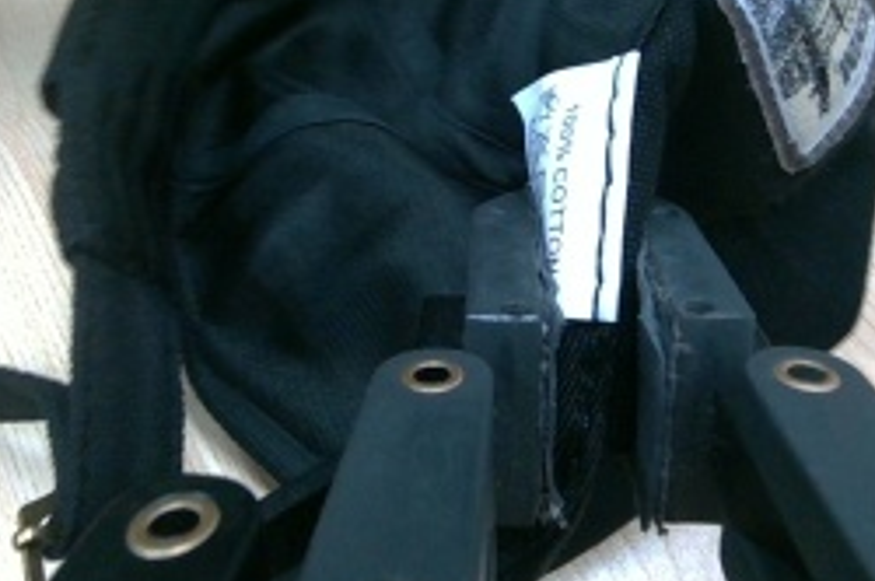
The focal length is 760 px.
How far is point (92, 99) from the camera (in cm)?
18.5
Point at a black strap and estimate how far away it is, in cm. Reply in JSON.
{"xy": [106, 379], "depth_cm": 14.0}
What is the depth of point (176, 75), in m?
0.203
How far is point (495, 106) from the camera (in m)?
0.197
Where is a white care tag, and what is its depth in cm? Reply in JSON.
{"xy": [586, 183], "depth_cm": 9.0}
